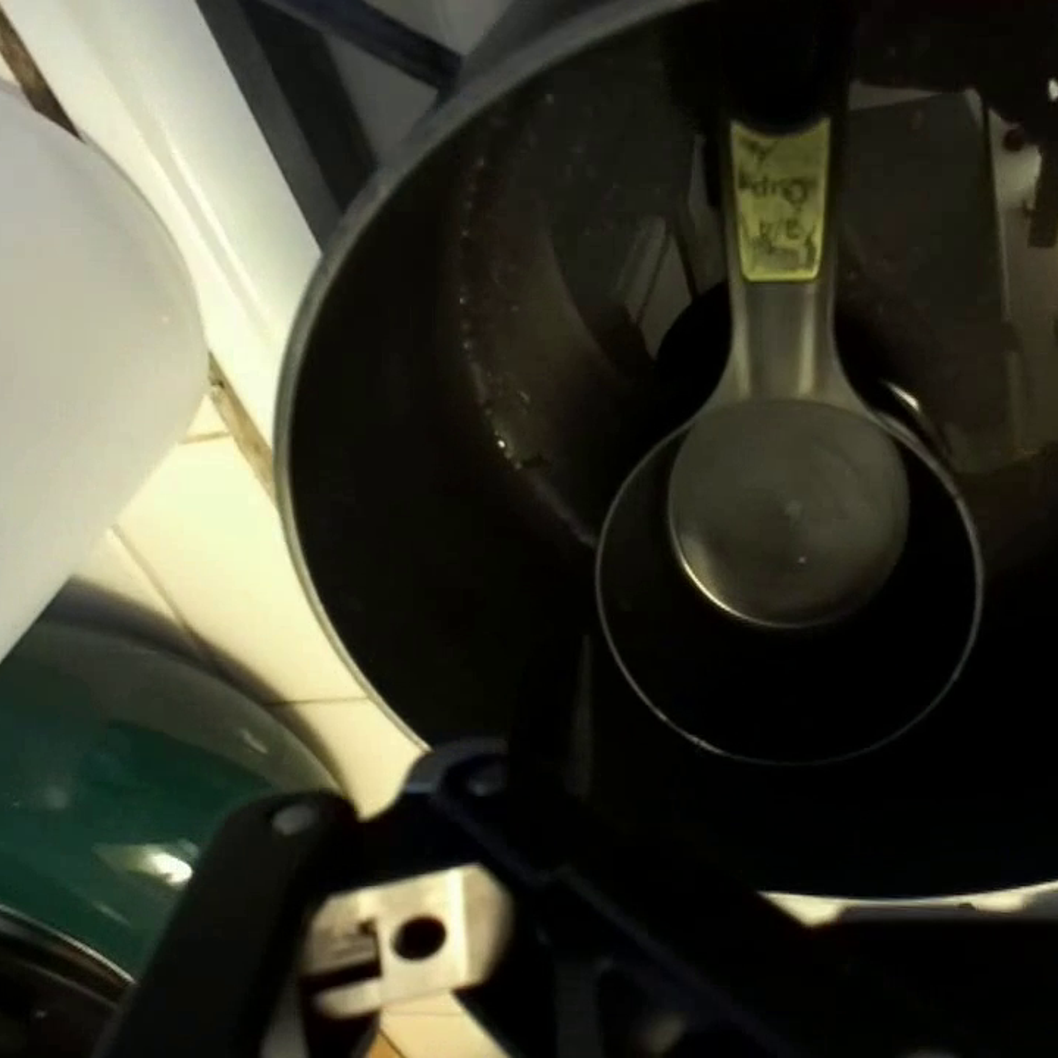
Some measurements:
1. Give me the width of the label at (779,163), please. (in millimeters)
Roughly 15 mm.
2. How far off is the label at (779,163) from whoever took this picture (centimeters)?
Looks like 17.7 cm.
